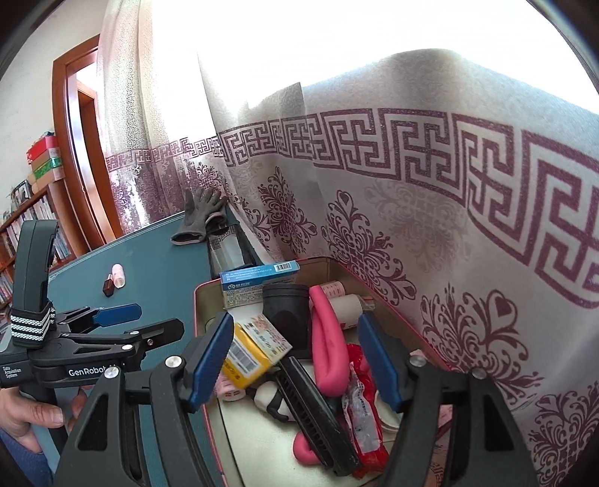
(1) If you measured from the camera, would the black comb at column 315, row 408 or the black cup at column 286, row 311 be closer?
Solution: the black comb
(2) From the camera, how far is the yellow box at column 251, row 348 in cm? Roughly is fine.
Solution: about 16 centimeters
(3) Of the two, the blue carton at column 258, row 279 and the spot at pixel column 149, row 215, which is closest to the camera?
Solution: the blue carton at column 258, row 279
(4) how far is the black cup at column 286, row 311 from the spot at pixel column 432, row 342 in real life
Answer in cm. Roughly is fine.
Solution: about 14 centimeters
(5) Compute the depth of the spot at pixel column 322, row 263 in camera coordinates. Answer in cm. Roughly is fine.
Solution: about 30 centimeters
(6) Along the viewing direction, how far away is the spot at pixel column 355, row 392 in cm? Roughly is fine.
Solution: about 14 centimeters
